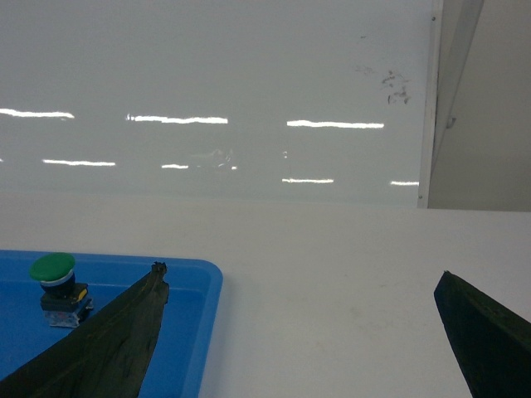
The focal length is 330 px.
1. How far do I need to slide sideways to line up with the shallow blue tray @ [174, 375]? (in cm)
10.4 centimeters left.
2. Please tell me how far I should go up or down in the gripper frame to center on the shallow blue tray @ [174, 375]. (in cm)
22.4 centimeters down.
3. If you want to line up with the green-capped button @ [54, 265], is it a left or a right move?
Left.
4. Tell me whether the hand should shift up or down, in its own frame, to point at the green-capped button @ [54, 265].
Down.
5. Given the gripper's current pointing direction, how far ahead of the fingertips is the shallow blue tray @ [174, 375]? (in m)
0.112 meters.
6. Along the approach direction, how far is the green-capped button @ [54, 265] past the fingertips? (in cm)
16.8 centimeters.
